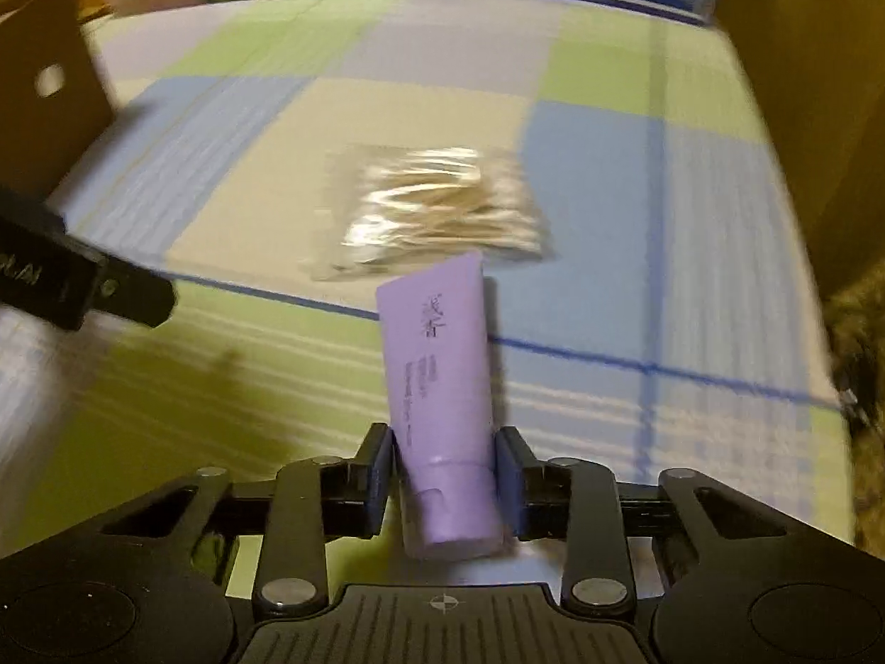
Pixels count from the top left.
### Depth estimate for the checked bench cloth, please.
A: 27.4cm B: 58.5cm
A: 27.4cm

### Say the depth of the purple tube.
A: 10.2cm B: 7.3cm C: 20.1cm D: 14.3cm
D: 14.3cm

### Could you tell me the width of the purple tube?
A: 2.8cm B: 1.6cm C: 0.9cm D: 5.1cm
A: 2.8cm

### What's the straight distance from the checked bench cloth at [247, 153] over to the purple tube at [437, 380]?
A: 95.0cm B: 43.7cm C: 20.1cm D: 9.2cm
C: 20.1cm

